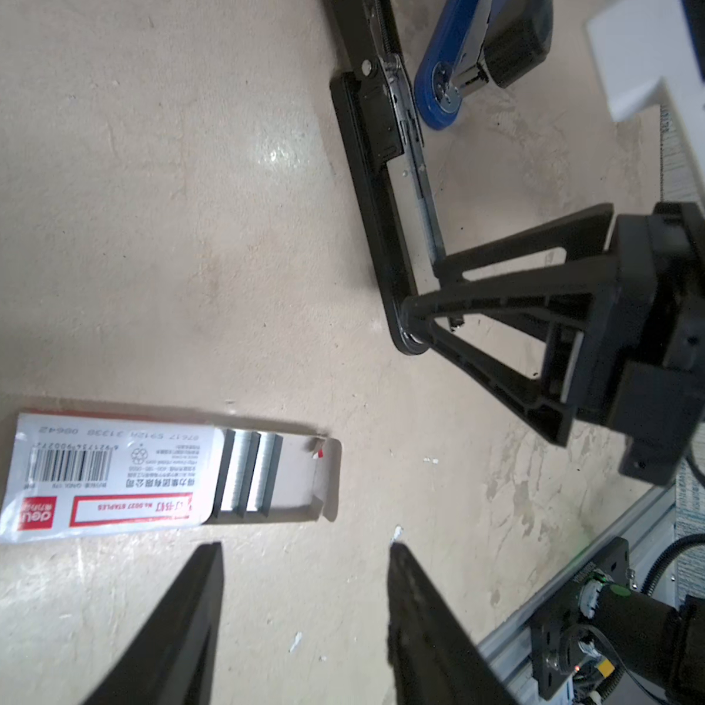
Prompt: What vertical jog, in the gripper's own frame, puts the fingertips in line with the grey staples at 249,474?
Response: 1.7 inches down

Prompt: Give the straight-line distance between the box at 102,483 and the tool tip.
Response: 3.4 inches

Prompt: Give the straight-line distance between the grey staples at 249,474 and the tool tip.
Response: 3.5 inches

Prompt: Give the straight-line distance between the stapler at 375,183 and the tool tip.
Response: 7.3 inches

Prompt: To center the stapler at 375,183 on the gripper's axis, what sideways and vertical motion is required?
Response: 1.7 inches right, 2.5 inches up

